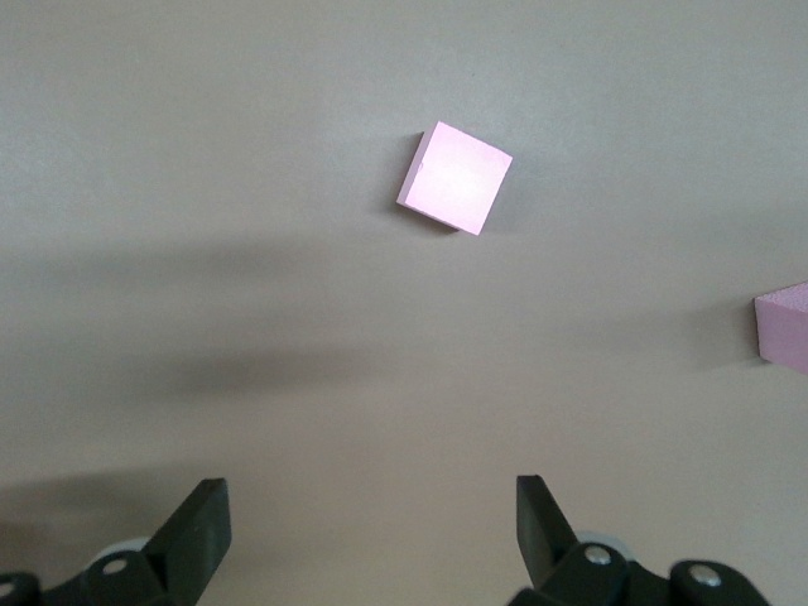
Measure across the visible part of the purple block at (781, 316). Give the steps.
Actual size ≈ 6.7 cm
Edges: (781, 291), (781, 364)
Apparent size = 364 − 291 = 73 px
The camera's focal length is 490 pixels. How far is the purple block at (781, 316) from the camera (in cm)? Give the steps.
Depth = focal length × actual size / apparent size = 490 × 6.7 / 73 = 45.0 cm
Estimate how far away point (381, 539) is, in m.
0.465
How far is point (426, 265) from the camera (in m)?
0.412
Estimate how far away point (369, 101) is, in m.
0.378
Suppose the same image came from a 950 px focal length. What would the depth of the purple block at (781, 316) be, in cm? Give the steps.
Depth = focal length × actual size / apparent size = 950 × 6.7 / 73 = 87.2 cm
